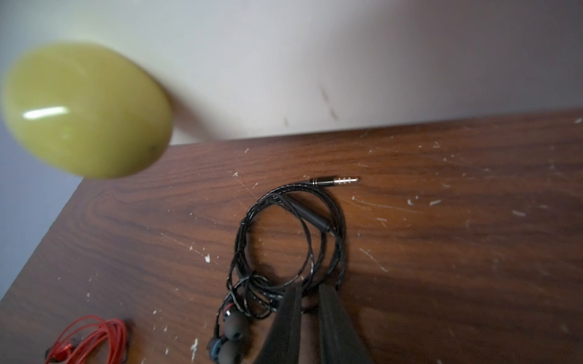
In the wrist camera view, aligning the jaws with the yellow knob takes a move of 0.053 m to the left and 0.080 m up.
